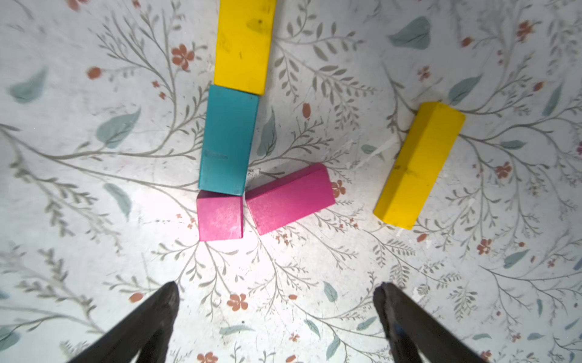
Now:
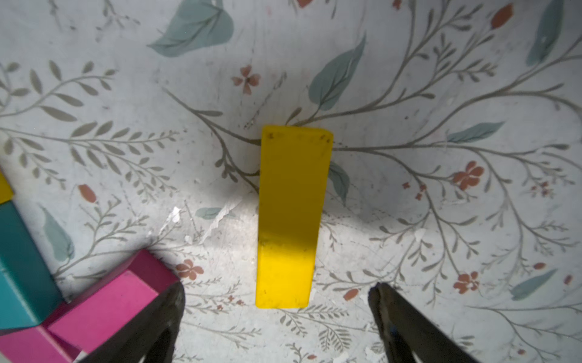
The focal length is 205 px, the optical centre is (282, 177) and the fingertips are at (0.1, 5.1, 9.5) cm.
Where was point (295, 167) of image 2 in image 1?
[443, 129]
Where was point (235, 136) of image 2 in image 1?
[404, 103]
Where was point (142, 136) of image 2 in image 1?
[357, 85]
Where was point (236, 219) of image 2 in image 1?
[381, 159]
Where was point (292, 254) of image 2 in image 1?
[420, 186]
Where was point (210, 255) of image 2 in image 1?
[355, 181]
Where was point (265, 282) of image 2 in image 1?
[397, 202]
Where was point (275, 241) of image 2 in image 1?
[415, 173]
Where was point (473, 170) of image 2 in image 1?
[506, 167]
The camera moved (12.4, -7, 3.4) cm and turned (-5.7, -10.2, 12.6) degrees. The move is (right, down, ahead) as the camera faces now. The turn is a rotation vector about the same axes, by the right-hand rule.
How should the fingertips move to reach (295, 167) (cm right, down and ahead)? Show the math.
Same point in image 1: (443, 129)
Lens distortion: small
Corrected for the turn = (443, 129) rotated by (5.7, 10.2, -12.6) degrees = (500, 49)
Disparity in x = 500 - 295 = 205 px
Pixels from centre = 500 - 282 = 218 px
Depth = (focal length × move right - pixels from centre × move ahead) / disparity = (205 × 12.4 - 218 × 3.4) / 205 = (2542 - 741.2) / 205 = 1800.8 / 205 = 8.8 cm
Right of the camera = (x - centre x) × depth / focal length = (295 - 282) × 8.8 / 205 = 0.6 cm
Down from the camera = (y - centre y) × depth / focal length = (167 - 177) × 8.8 / 205 = -0.4 cm
Offset = (right, down, depth) - fingertips = (0.6, -0.4, 8.8) - (0.1, 5.1, 9.5) = (0.5, -5.5, -0.7) cm
Between the fingers? no
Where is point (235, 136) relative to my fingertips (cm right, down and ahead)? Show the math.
Same point in image 1: (404, 103)
Lens distortion: small
Corrected for the turn = (404, 103) rotated by (5.7, 10.2, -12.6) degrees = (442, 33)
Disparity in x = 442 - 235 = 207 px
Pixels from centre = 442 - 282 = 160 px
Depth = (focal length × move right - pixels from centre × move ahead) / disparity = (205 × 12.4 - 160 × 3.4) / 207 = (2542 - 544) / 207 = 1998 / 207 = 9.7 cm
Right of the camera ≈ -2.3 cm
Down from the camera ≈ -1.8 cm
Offset = (right, down, depth) - fingertips = (-2.3, -1.8, 9.7) - (0.1, 5.1, 9.5) = (-2.4, -6.9, 0.2) cm
Between the fingers? no
